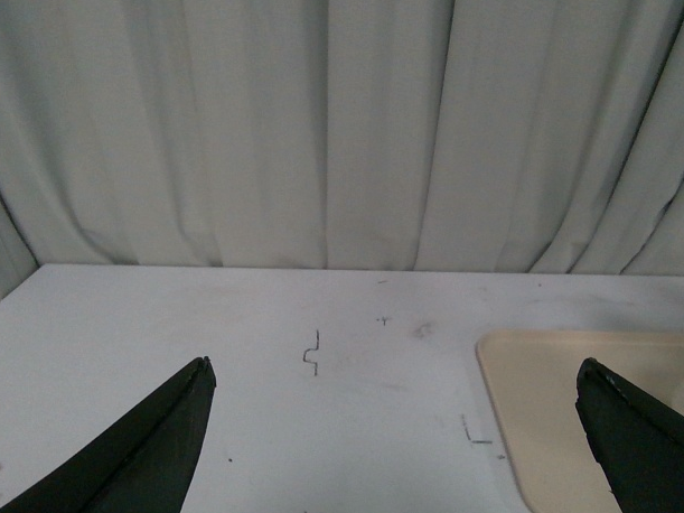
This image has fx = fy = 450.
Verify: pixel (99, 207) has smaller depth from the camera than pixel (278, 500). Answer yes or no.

No.

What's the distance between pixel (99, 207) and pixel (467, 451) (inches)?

About 19.4 inches.

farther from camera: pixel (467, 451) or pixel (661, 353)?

Pixel (661, 353).

